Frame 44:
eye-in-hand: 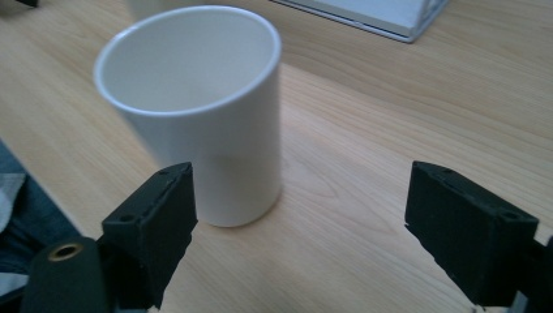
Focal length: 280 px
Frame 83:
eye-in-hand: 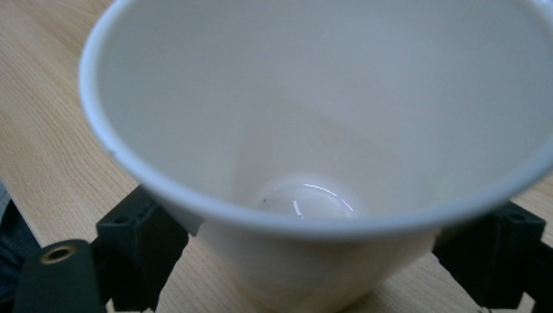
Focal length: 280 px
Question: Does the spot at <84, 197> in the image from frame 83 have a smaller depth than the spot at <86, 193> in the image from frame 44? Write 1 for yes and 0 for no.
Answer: 1

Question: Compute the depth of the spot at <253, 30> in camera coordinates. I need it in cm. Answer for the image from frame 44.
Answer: 12.8 centimeters

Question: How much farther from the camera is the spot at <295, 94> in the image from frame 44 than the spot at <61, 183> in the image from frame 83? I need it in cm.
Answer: 9.3 centimeters

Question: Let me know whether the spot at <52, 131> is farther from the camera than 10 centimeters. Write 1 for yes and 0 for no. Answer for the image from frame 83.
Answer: 1

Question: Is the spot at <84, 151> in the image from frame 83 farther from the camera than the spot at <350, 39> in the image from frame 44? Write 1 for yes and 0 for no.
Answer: 0

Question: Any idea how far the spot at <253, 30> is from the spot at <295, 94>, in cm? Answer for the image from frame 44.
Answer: 12.1 centimeters

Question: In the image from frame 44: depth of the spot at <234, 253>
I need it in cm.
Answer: 16.6 centimeters

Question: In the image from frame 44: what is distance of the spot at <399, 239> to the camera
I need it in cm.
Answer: 16.6 centimeters

